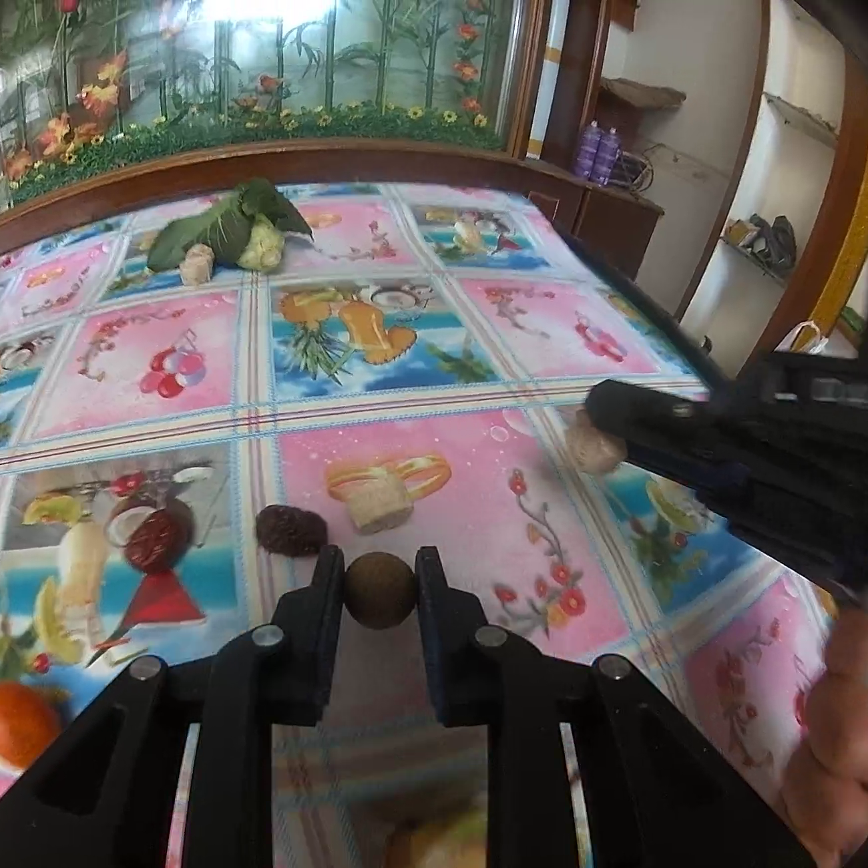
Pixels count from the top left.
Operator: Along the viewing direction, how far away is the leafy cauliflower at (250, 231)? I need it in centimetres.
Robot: It's 25.9 cm away.
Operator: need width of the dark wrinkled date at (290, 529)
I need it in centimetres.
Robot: I'd say 1.9 cm.
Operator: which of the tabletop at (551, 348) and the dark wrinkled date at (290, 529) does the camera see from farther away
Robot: Probably the tabletop.
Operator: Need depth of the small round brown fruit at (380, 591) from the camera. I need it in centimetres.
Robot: 10.8 cm or so.
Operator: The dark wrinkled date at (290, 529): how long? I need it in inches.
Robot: That's around 1.1 in.
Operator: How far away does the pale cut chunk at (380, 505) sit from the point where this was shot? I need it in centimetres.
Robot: Close to 15.9 cm.
